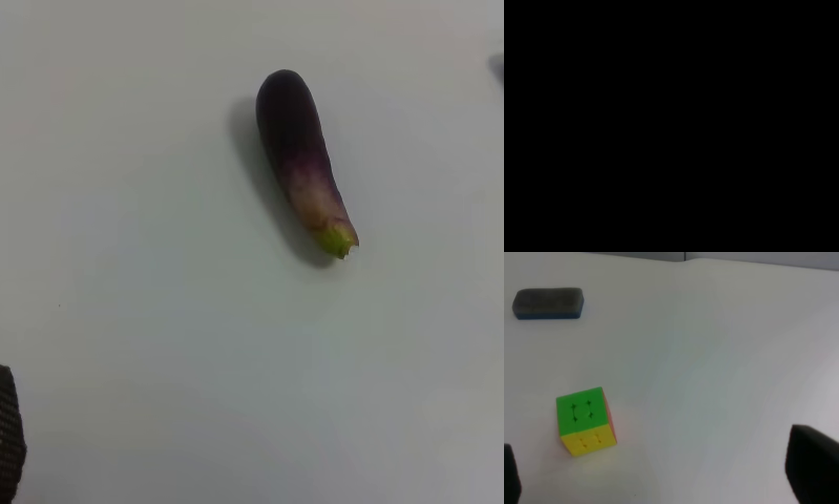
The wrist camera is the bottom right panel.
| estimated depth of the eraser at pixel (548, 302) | 21.4 in. |
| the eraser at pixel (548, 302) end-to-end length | 4.6 in. |
